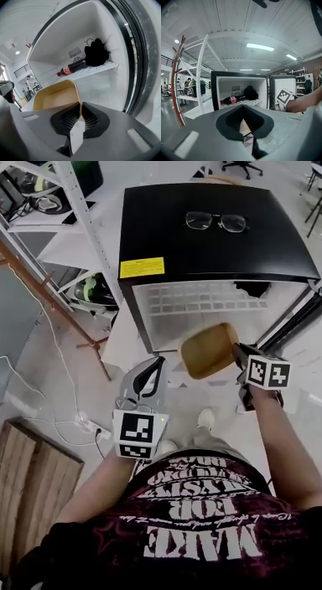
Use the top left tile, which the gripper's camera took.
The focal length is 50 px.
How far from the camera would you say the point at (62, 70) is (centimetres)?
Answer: About 29.9cm.
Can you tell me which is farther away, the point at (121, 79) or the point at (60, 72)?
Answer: The point at (60, 72).
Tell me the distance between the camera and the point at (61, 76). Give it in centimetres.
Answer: About 34.3cm.
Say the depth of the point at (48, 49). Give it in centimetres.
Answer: About 21.5cm.
